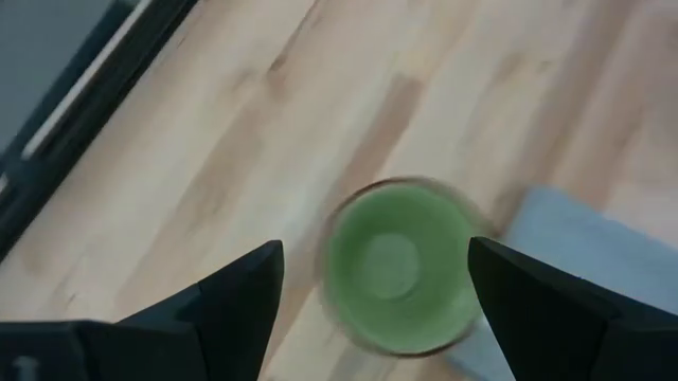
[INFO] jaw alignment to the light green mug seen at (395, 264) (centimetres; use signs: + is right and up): 1.6, -3.4
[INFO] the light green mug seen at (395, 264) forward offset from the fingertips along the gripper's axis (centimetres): 5.0
